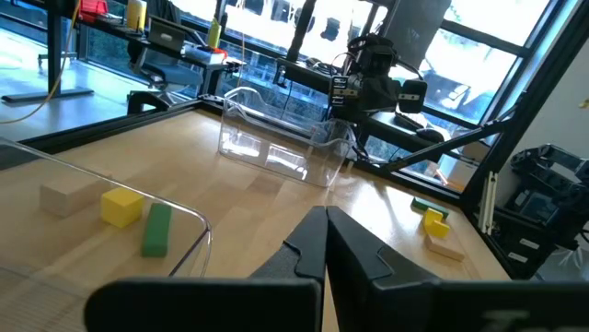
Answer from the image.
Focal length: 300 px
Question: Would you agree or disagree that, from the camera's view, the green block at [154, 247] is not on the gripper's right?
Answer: Agree.

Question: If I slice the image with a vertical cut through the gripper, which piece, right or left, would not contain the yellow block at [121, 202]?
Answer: Right.

